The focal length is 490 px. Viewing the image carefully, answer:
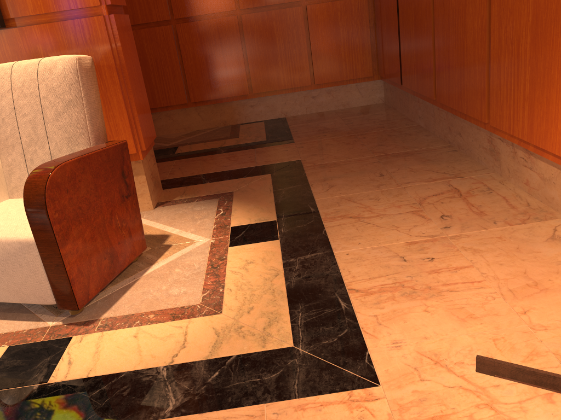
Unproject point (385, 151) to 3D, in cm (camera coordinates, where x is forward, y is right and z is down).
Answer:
(343, 74, -28)

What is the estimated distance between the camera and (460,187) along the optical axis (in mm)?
2617

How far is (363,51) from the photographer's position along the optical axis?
15.7 ft

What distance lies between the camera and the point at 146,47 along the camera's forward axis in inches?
184

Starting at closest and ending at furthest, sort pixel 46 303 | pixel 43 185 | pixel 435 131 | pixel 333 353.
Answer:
pixel 333 353 → pixel 43 185 → pixel 46 303 → pixel 435 131

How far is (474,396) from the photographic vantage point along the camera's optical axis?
4.19 ft

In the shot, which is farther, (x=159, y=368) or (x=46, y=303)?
(x=46, y=303)

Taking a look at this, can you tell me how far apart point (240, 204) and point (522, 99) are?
5.12ft

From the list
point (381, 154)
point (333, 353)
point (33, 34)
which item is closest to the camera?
point (333, 353)

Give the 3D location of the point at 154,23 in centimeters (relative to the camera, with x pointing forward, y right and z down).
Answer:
(462, -120, -160)

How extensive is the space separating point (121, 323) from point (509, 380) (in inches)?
51.9

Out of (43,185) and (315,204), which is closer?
(43,185)

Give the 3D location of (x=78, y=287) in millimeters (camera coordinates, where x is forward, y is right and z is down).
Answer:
(1872, -779, 376)

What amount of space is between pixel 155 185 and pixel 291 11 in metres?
2.46

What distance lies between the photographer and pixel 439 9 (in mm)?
3088

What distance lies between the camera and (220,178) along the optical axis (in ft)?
11.0

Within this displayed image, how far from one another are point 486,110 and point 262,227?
4.52 ft

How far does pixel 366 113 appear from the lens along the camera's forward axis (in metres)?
4.66

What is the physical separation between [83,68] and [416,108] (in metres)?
2.76

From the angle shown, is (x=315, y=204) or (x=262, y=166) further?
(x=262, y=166)

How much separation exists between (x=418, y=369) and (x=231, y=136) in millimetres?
3378

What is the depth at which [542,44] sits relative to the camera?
2035 mm

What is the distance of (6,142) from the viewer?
221 cm
